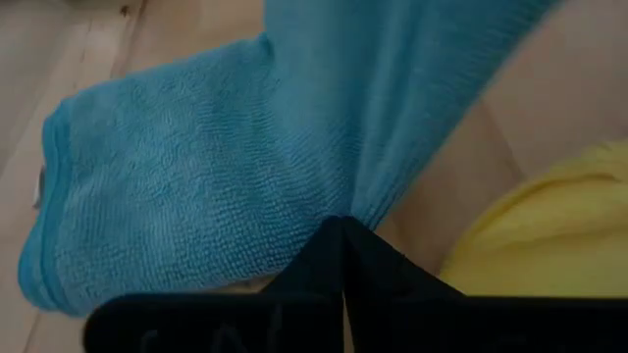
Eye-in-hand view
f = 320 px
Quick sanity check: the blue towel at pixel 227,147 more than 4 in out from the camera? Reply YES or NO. YES
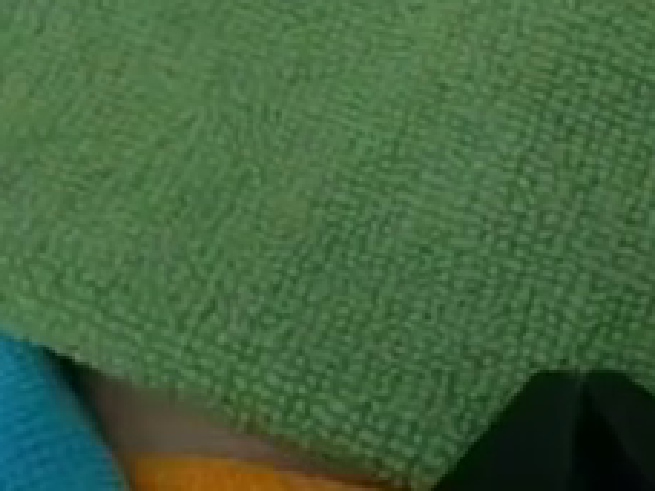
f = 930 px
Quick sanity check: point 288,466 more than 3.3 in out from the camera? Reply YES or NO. YES
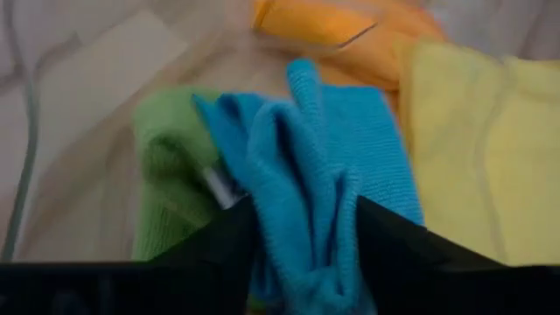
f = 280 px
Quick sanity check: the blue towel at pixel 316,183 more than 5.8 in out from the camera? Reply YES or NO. NO
